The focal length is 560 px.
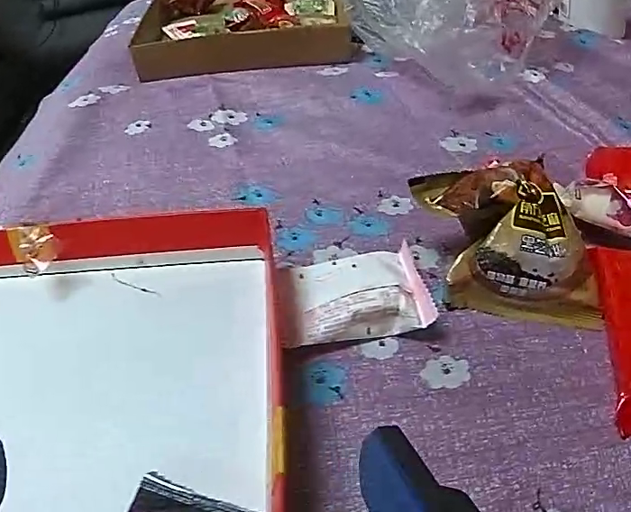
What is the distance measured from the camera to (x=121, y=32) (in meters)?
0.59

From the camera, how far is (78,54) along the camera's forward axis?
1362mm

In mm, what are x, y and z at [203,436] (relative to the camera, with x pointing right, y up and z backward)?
(-40, -68, -198)

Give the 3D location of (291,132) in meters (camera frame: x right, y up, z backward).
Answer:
(-0.015, 0.086, -0.386)

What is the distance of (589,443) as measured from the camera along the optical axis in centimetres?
20.0

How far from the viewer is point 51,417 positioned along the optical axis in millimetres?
201

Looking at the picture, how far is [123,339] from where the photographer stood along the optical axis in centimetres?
23.4

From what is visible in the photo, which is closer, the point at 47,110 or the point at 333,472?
the point at 333,472

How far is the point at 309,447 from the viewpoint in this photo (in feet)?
0.67

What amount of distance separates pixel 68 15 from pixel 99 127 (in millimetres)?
1246

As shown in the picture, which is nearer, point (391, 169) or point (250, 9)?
point (391, 169)

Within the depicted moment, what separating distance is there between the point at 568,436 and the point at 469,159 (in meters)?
0.20

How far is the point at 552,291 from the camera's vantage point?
24.4 centimetres

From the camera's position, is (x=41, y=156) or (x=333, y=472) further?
(x=41, y=156)

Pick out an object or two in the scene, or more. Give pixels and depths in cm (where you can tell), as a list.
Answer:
- red-rimmed tray [262,325]
- purple flowered cloth [523,461]: 19.6 cm

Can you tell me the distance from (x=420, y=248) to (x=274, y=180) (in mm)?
104

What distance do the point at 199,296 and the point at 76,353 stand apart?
6.3cm

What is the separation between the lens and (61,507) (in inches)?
6.74
